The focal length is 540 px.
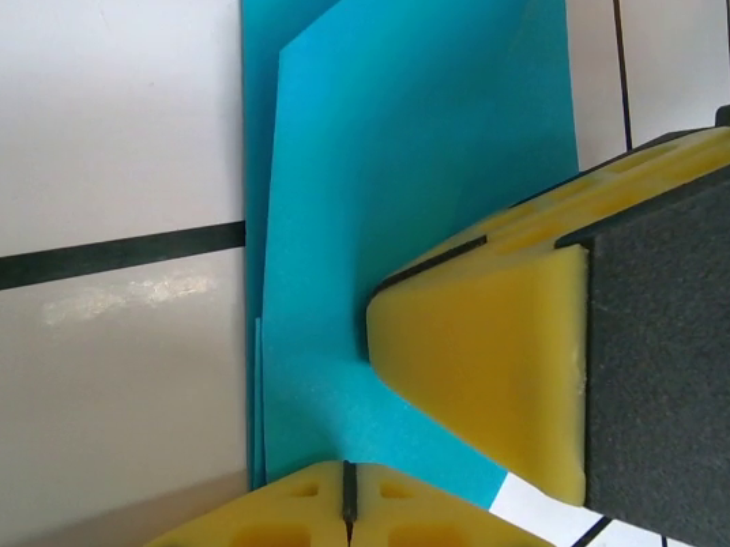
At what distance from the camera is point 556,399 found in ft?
0.225

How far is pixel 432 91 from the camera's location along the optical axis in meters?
0.112

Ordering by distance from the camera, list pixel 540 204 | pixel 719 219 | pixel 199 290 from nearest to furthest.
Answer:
1. pixel 719 219
2. pixel 199 290
3. pixel 540 204

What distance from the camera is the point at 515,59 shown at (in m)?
0.131

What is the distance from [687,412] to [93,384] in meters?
0.075

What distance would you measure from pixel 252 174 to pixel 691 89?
19.0cm

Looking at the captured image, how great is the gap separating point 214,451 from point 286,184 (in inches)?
1.73

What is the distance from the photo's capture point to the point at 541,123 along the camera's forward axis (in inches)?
5.41

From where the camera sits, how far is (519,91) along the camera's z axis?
0.132 m

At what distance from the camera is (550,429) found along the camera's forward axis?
0.229 ft

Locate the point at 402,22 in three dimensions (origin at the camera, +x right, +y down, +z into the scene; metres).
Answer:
(0.007, -0.049, 0.106)

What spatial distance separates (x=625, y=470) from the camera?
0.068 meters

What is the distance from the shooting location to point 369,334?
94 millimetres

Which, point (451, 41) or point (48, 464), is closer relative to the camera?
point (48, 464)

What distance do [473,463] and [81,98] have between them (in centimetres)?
10.2

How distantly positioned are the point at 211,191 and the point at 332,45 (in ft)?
0.115

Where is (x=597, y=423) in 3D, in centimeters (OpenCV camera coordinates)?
(2.9, 1.9, 6.8)

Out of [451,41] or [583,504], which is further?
[451,41]

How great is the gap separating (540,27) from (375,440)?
108 mm

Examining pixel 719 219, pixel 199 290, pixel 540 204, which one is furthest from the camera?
pixel 540 204

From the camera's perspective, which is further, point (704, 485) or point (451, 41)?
point (451, 41)

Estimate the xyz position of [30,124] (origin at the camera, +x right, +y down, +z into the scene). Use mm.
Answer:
(-42, -19, 66)

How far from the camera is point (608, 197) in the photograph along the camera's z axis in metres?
0.082
